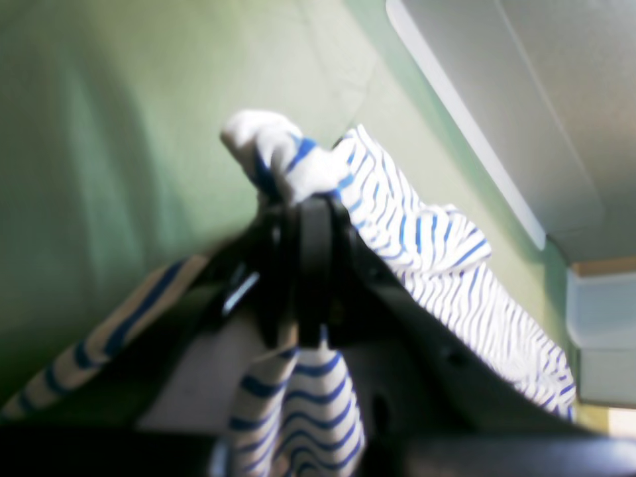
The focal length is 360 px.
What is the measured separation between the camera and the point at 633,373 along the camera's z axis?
633 millimetres

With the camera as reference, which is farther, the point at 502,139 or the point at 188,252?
the point at 502,139

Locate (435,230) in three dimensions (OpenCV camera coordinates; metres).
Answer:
(0.142, -0.009, 0.446)

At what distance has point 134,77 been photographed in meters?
0.256

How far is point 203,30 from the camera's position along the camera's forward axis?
11.92 inches

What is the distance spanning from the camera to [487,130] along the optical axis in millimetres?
603

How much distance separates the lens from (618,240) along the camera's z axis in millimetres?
685

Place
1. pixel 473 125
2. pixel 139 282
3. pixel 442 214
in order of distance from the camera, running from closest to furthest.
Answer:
pixel 139 282
pixel 442 214
pixel 473 125

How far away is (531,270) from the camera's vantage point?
0.639 m

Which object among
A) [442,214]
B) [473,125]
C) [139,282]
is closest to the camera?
[139,282]

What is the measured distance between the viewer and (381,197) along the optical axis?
1.338 ft

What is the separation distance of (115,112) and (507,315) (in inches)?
21.51

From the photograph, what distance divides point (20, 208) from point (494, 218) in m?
0.595

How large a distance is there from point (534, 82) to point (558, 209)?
0.845 feet

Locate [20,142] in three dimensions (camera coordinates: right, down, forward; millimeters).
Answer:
(-177, -57, 203)

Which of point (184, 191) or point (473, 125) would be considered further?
point (473, 125)

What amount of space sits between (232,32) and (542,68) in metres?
0.432

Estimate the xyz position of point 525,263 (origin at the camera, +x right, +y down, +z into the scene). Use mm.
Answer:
(351, 42, 629)

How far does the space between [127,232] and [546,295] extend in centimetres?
69.0

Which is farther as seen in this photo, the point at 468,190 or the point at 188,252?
the point at 468,190

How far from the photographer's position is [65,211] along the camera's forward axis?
212 millimetres

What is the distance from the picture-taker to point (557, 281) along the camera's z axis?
707 mm

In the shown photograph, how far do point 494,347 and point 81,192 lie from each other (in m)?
0.506
